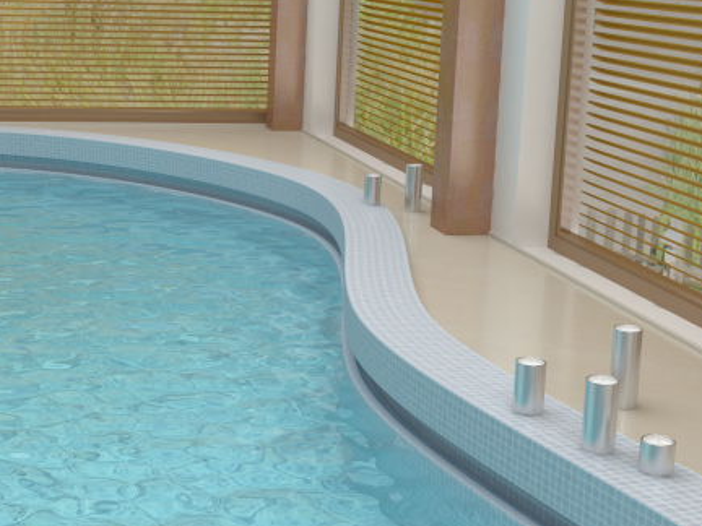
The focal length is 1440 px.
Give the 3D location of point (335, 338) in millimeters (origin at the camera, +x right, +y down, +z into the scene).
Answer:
(-87, 398, 7716)

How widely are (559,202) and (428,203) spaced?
1646 mm

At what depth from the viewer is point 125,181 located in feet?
40.0

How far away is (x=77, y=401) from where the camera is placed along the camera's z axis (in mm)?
6416

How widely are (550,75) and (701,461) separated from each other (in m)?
3.87

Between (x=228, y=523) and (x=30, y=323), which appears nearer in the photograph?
(x=228, y=523)

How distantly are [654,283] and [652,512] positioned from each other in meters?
3.21

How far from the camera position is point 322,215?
10070 mm

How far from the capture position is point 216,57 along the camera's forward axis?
65.8 ft

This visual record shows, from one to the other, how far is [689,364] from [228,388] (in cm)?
207

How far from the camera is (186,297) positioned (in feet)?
27.5

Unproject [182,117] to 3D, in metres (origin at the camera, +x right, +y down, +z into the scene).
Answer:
(-1.66, -1.44, 14.17)

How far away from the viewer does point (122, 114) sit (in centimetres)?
1400

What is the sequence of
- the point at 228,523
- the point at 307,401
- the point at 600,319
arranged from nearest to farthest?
1. the point at 228,523
2. the point at 307,401
3. the point at 600,319

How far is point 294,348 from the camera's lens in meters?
7.49

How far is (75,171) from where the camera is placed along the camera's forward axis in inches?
491

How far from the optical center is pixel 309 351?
24.4 ft

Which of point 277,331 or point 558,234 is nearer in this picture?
point 277,331

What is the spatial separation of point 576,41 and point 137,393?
3.66 m

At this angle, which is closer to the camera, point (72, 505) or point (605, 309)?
point (72, 505)

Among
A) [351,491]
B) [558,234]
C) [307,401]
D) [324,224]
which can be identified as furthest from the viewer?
[324,224]

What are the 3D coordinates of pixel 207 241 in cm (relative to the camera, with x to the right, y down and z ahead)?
(-100, -15, 998)

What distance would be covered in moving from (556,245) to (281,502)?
12.9 ft
